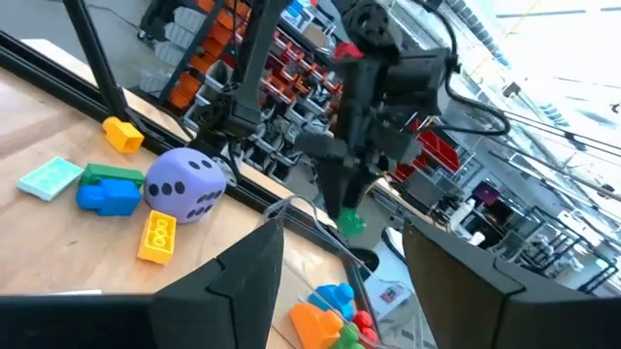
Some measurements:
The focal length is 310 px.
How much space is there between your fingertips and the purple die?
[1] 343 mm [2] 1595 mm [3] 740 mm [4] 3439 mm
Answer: [1]
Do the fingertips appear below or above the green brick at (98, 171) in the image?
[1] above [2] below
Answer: [2]
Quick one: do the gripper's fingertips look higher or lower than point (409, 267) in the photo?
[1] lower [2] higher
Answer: [2]
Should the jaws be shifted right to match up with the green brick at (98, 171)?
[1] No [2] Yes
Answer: [1]
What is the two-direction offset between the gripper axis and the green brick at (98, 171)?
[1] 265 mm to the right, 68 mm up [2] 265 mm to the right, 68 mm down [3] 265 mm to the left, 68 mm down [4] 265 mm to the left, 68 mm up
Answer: [3]
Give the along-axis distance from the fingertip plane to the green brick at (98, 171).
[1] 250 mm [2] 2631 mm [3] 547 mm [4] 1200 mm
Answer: [1]
